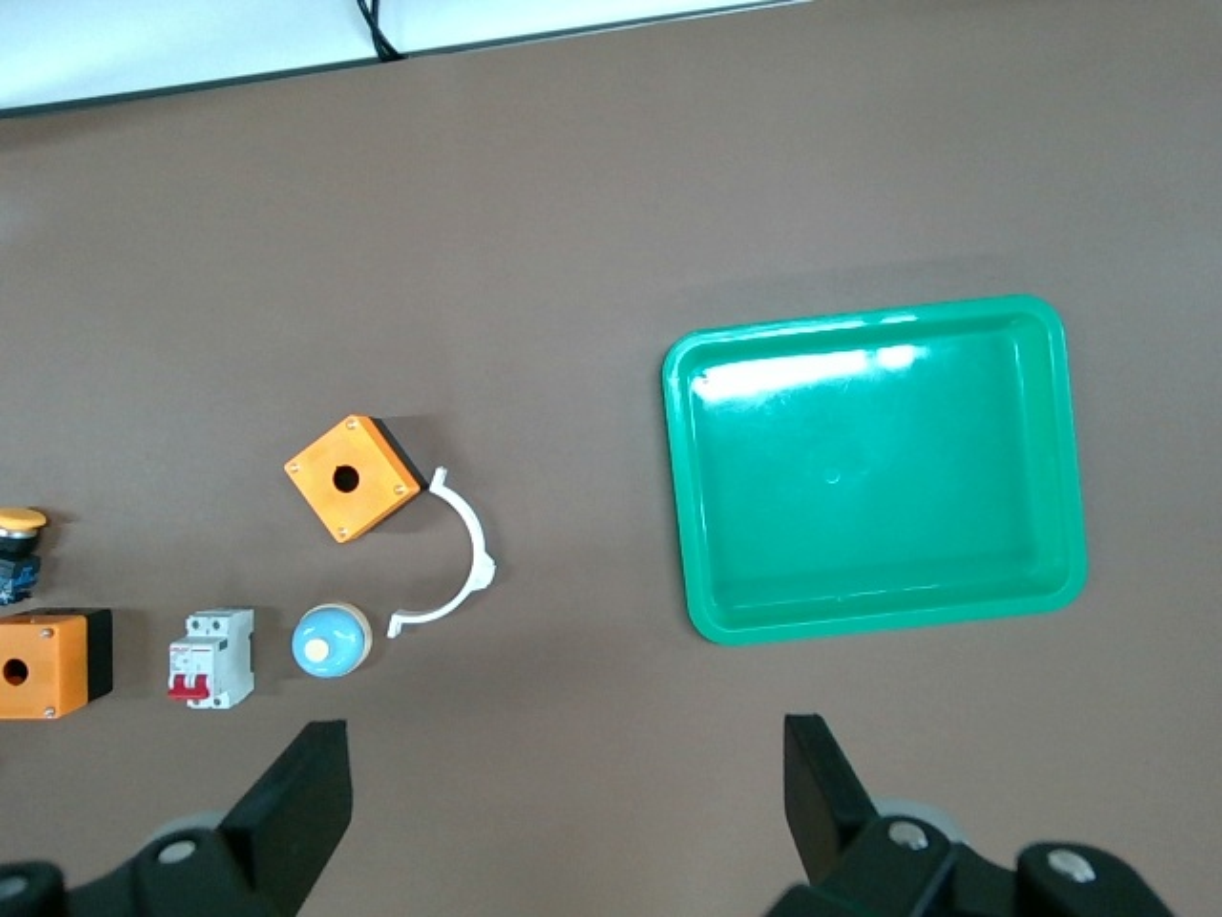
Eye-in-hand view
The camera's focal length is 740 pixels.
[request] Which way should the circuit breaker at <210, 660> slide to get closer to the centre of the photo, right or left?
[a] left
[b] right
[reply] b
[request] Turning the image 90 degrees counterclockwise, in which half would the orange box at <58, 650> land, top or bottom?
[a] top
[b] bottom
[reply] b
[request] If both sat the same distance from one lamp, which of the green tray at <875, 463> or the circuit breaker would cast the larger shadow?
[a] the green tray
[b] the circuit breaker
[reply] a
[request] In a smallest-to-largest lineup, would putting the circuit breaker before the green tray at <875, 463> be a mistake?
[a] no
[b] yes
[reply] a
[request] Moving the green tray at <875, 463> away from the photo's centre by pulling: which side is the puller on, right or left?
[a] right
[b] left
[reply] a
